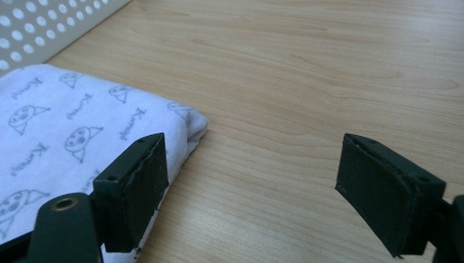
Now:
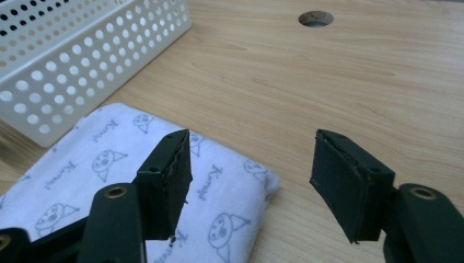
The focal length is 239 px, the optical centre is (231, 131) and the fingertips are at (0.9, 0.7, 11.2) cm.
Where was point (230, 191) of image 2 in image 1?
[151, 127]
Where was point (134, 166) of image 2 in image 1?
[56, 117]
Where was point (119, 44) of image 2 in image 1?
[48, 5]
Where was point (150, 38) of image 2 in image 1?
[86, 4]
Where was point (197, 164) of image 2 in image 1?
[122, 110]
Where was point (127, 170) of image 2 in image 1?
[48, 121]
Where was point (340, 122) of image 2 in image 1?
[274, 71]
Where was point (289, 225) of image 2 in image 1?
[217, 163]
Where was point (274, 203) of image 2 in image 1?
[203, 145]
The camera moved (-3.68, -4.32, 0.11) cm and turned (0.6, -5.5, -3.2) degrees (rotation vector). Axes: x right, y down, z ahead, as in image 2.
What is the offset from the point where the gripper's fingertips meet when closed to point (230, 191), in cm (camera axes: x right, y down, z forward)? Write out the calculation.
In image 1: (151, 127)
Lens distortion: small
With the camera's turn undone = (151, 127) rotated by (-0.6, 5.5, 3.2) degrees = (176, 126)
Disparity in y = 126 - 191 = -65 px
Pixels from centre = 126 - 131 = -5 px
Depth = (focal length * move down - pixels from centre * move ahead) / disparity = (239 * (-4.32) - (-5) * 0.11) / (-65) = (-1032.48 - (-0.55)) / (-65) = -1031.93 / (-65) = 15.9 cm
Right of the camera = (x - centre x) * depth / focal length = (230 - 231) * 15.9 / 239 = -0.1 cm
Down from the camera = (y - centre y) * depth / focal length = (191 - 131) * 15.9 / 239 = 4.0 cm
From the fingertips = (right, down, depth) - fingertips = (-0.1, 4.0, 15.9) - (0.9, 0.7, 11.2) = (-1.0, 3.3, 4.7) cm
Between the fingers? no
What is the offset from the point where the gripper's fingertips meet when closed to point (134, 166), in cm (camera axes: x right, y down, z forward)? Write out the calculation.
In image 1: (56, 117)
Lens distortion: small
With the camera's turn undone = (56, 117) rotated by (-0.6, 5.5, 3.2) degrees = (90, 112)
Disparity in y = 112 - 166 = -54 px
Pixels from centre = 112 - 131 = -19 px
Depth = (focal length * move down - pixels from centre * move ahead) / disparity = (239 * (-4.32) - (-19) * 0.11) / (-54) = (-1032.48 - (-2.09)) / (-54) = -1030.39 / (-54) = 19.1 cm
Right of the camera = (x - centre x) * depth / focal length = (134 - 231) * 19.1 / 239 = -7.8 cm
Down from the camera = (y - centre y) * depth / focal length = (166 - 131) * 19.1 / 239 = 2.8 cm
From the fingertips = (right, down, depth) - fingertips = (-7.8, 2.8, 19.1) - (0.9, 0.7, 11.2) = (-8.7, 2.1, 7.9) cm
Between the fingers? no
